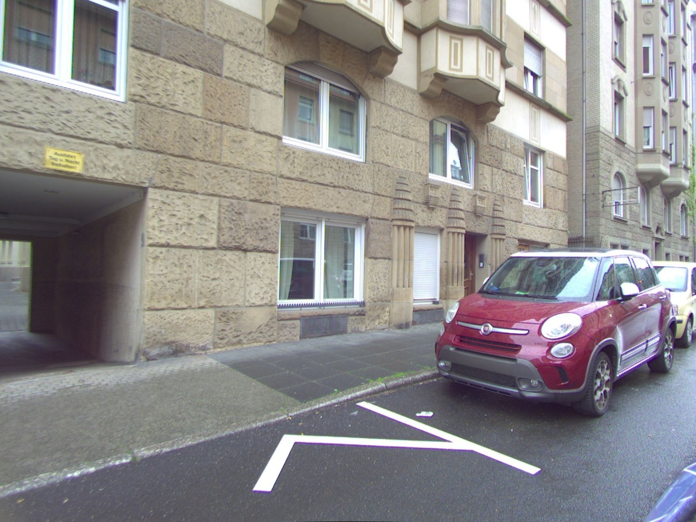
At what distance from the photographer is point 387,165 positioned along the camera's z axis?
8.79 meters

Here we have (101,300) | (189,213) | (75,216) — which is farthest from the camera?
(75,216)

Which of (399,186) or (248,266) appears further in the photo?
(399,186)

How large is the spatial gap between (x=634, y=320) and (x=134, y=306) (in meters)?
6.43

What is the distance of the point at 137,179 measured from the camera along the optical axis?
5764mm

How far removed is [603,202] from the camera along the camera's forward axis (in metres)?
16.5

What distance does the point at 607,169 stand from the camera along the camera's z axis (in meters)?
16.8

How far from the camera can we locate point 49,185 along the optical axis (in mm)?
6176

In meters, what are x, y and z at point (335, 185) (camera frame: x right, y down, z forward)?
(-0.24, -1.34, 7.93)

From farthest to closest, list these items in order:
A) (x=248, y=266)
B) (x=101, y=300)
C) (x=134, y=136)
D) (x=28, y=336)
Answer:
(x=28, y=336) → (x=101, y=300) → (x=248, y=266) → (x=134, y=136)

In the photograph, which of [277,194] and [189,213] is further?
[277,194]

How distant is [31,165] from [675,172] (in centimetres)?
2645

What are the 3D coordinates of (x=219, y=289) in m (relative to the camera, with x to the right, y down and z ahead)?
(-1.93, 0.42, 6.51)

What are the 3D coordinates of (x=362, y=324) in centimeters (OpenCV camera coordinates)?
(28, 118, 833)

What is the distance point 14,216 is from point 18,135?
5423 mm

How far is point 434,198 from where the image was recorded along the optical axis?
966 centimetres

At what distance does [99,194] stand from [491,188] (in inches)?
353

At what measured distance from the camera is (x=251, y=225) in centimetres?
683

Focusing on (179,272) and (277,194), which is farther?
(277,194)

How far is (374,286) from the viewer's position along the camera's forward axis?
8.53 m

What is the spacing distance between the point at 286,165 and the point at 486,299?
405 centimetres

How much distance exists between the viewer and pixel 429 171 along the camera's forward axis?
10398 millimetres

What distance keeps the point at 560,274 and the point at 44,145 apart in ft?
24.5
